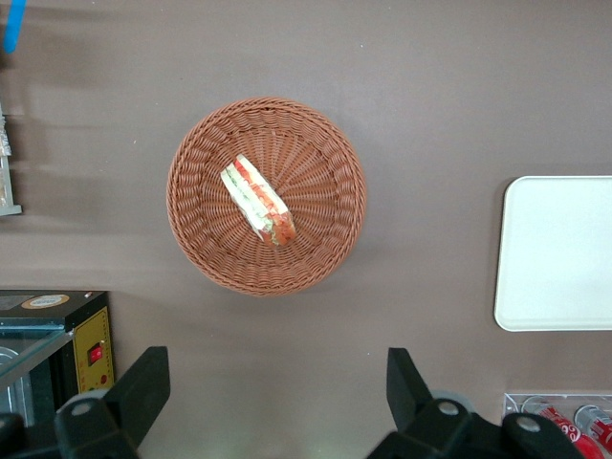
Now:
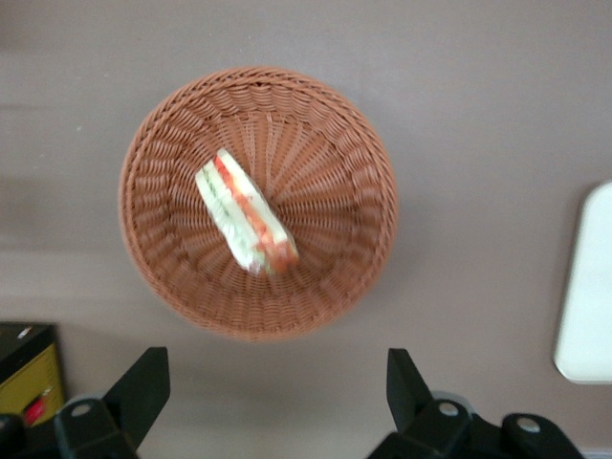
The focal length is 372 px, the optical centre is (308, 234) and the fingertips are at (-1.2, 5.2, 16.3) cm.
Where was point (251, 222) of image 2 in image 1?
[263, 201]
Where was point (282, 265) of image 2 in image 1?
[284, 237]
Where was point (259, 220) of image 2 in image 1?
[269, 199]
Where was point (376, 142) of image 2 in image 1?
[349, 147]
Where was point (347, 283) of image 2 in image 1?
[331, 252]
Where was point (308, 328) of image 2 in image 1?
[303, 285]
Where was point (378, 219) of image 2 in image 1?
[352, 203]
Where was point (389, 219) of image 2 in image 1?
[360, 203]
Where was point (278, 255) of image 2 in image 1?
[281, 227]
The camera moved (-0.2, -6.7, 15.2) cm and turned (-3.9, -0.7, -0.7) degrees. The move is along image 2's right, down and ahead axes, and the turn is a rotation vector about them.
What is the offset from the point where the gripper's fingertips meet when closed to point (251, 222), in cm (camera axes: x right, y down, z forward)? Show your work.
Match in image 1: (263, 201)
Lens distortion: small
Corrected for the turn = (263, 201) rotated by (3.9, 0.7, 0.7) degrees = (268, 175)
Parallax in y = 175 - 222 = -47 px
Pixels from centre = 175 - 234 = -59 px
Depth = (focal length × move down - pixels from centre × move ahead) / parallax = (372 × (-6.7) - (-59) × 15.2) / (-47) = (-2492.4 - (-896.8)) / (-47) = -1595.6 / (-47) = 33.9 cm
Right of the camera = (x - centre x) × depth / focal length = (251 - 308) × 33.9 / 372 = -5.2 cm
Down from the camera = (y - centre y) × depth / focal length = (222 - 234) × 33.9 / 372 = -1.1 cm
From the fingertips = (right, down, depth) - fingertips = (-5.2, -1.1, 33.9) - (-1.2, 5.2, 16.3) = (-4.0, -6.3, 17.6) cm
If I closed now, would that point be between the fingertips? no
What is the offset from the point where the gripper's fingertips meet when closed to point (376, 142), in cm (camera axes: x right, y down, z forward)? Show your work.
Match in image 1: (349, 147)
Lens distortion: small, but there's too little parallax to triangulate reliably
Depth by eye ≈ 37.6 cm
Right of the camera = (x - centre x) × depth / focal length = (376 - 308) × 37.6 / 372 = 6.9 cm
Down from the camera = (y - centre y) × depth / focal length = (142 - 234) × 37.6 / 372 = -9.3 cm
From the fingertips = (right, down, depth) - fingertips = (6.9, -9.3, 37.6) - (-1.2, 5.2, 16.3) = (8.1, -14.5, 21.3) cm
If I closed now, would that point be between the fingertips? no
